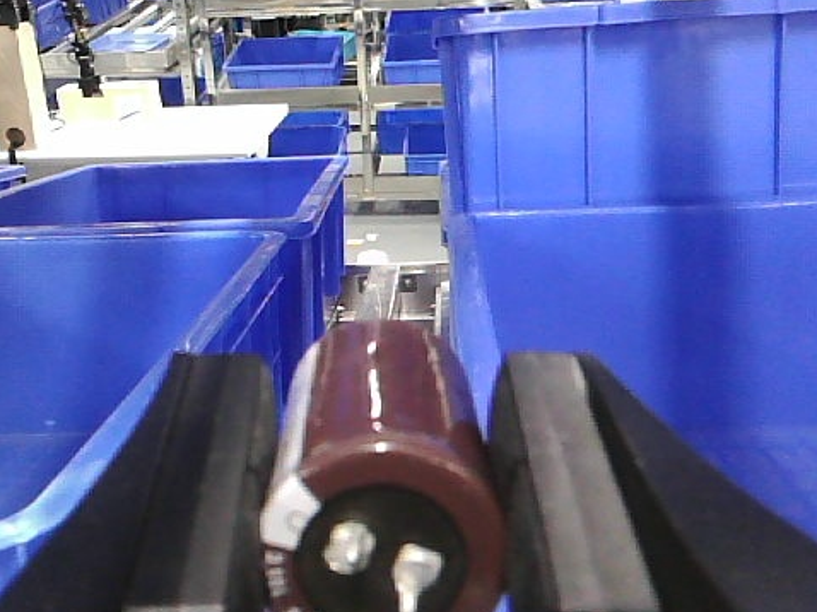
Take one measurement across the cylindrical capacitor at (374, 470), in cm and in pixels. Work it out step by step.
Actual span ≈ 2.5 cm
Edge pixels: (274, 470), (487, 470)
Apparent span = 487 − 274 = 213 px
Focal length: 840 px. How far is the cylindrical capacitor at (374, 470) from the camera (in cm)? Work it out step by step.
Distance from the camera = focal length × actual span / apparent span = 840 × 2.5 / 213 = 9.9 cm
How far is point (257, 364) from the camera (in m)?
0.112
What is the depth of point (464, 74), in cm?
60.5
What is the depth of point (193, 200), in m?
1.080
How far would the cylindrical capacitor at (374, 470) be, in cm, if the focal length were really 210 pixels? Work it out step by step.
Distance from the camera = focal length × actual span / apparent span = 210 × 2.5 / 213 = 2.5 cm
